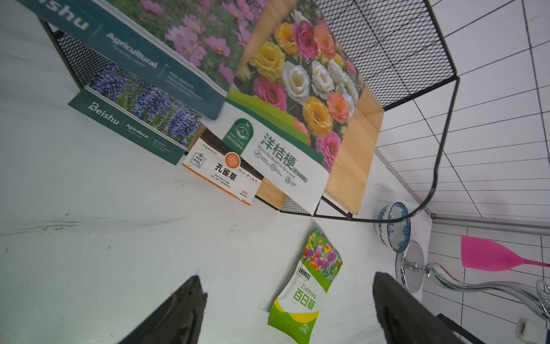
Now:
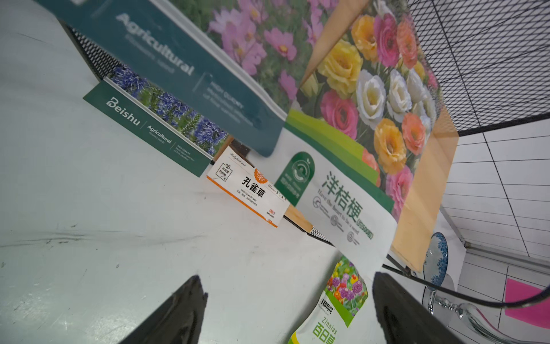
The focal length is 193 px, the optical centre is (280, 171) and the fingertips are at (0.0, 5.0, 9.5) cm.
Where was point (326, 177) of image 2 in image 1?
[263, 136]
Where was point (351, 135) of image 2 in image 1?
[282, 108]
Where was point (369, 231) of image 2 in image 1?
[303, 177]
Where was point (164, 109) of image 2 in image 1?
[139, 110]
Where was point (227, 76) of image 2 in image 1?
[179, 67]
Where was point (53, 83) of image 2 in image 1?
[41, 94]
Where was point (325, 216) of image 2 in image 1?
[266, 163]
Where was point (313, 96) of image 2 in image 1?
[247, 80]
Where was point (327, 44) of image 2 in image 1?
[256, 44]
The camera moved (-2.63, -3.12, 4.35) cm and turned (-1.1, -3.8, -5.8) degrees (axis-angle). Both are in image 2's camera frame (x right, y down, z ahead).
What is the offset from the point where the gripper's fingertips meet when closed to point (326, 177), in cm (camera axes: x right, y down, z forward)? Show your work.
Same point in image 1: (263, 136)
Lens distortion: small
Without the rotation = (263, 136) rotated by (1.1, 3.8, 5.8) degrees = (280, 131)
Shift in x = 280 - 326 = -46 px
Pixels from centre = 280 - 280 = 0 px
Depth = (focal length * move right - pixels from centre * move ahead) / shift = (193 * (-2.63) - 0 * 4.35) / (-46) = (-507.59 - 0) / (-46) = -507.59 / (-46) = 11.0 cm
Right of the camera = (x - centre x) * depth / focal length = (326 - 280) * 11.0 / 193 = 2.6 cm
Down from the camera = (y - centre y) * depth / focal length = (177 - 171) * 11.0 / 193 = 0.3 cm
Offset = (right, down, depth) - fingertips = (2.6, 0.3, 11.0) - (0.0, 5.0, 9.5) = (2.6, -4.7, 1.5) cm
Is that point where the fingertips would close? no
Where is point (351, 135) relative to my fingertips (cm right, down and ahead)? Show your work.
Same point in image 1: (282, 108)
Lens distortion: small
Without the rotation = (282, 108) rotated by (1.1, 3.8, 5.8) degrees = (301, 105)
Shift in x = 301 - 351 = -50 px
Pixels from centre = 301 - 280 = 21 px
Depth = (focal length * move right - pixels from centre * move ahead) / shift = (193 * (-2.63) - 21 * 4.35) / (-50) = (-507.59 - 91.35) / (-50) = -598.94 / (-50) = 12.0 cm
Right of the camera = (x - centre x) * depth / focal length = (351 - 280) * 12.0 / 193 = 4.4 cm
Down from the camera = (y - centre y) * depth / focal length = (135 - 171) * 12.0 / 193 = -2.2 cm
Offset = (right, down, depth) - fingertips = (4.4, -2.2, 12.0) - (0.0, 5.0, 9.5) = (4.4, -7.2, 2.5) cm
Is that point where the fingertips would close? no
